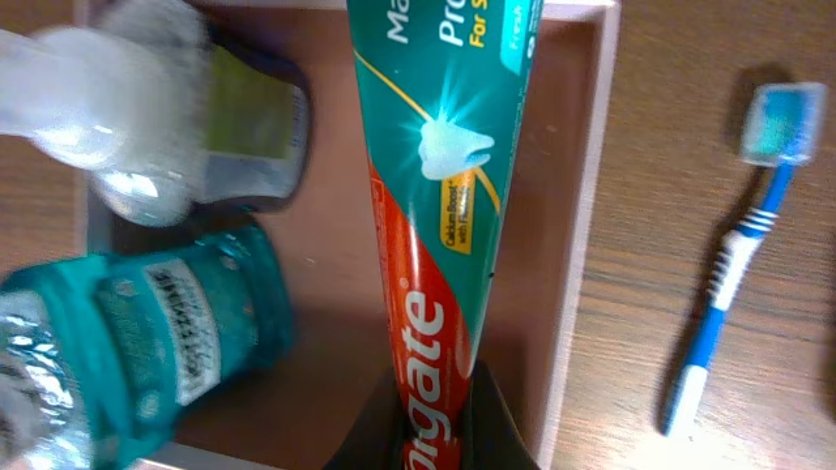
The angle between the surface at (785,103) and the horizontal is 25°.
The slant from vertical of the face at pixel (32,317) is 50°.
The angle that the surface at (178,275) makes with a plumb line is 3°.
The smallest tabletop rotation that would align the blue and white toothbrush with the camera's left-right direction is 80°.
